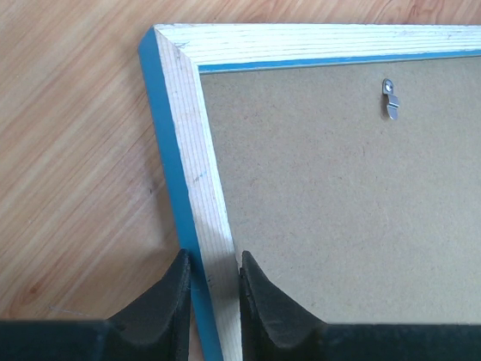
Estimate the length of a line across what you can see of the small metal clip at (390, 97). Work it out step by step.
True size ≈ 2.2 cm
Edges: (386, 78), (395, 118)
Size in pixels = √((395 − 386)² + (118 − 78)²) = 41 px
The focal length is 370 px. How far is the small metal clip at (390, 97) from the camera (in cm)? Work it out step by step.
Distance = focal length × true size ÷ size in pixels = 370 × 2.2 ÷ 41 = 19.9 cm
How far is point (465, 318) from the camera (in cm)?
22.8
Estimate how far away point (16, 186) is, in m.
0.125
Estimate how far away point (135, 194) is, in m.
0.143
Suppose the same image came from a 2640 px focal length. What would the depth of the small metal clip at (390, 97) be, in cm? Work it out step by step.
Distance = focal length × true size ÷ size in pixels = 2640 × 2.2 ÷ 41 = 141.7 cm
